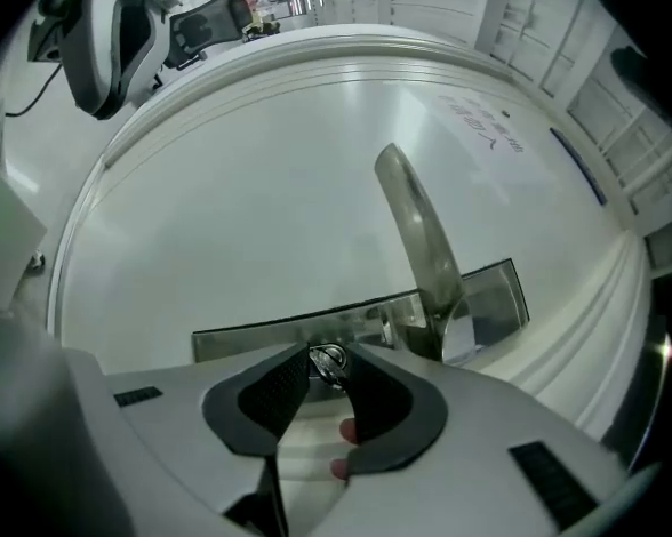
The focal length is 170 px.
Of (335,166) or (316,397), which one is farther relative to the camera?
(335,166)

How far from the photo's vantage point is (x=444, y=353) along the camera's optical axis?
7.3 cm

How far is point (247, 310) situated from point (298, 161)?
17.8cm

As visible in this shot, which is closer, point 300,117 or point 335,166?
point 335,166

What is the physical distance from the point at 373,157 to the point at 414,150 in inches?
2.32

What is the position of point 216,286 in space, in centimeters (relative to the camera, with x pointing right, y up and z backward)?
(-11.8, -1.9, -15.1)

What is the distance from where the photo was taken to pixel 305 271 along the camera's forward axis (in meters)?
0.151

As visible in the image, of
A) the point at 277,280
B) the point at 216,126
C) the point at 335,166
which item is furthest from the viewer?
the point at 216,126

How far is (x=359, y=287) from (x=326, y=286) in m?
0.028

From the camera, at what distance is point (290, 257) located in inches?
6.08

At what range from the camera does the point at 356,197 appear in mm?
168

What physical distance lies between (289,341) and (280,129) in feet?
0.933

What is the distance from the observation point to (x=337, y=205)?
0.547 ft

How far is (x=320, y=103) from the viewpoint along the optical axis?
0.745 feet

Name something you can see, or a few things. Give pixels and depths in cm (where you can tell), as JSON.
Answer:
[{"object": "long lock plate", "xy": [280, 331], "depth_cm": 13.4}, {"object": "key", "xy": [327, 361]}, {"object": "lever handle", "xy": [417, 242], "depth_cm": 8.8}]

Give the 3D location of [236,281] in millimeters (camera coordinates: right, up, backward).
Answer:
(-95, -13, -151)

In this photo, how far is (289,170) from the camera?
0.602 ft

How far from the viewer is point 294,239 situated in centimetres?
15.9
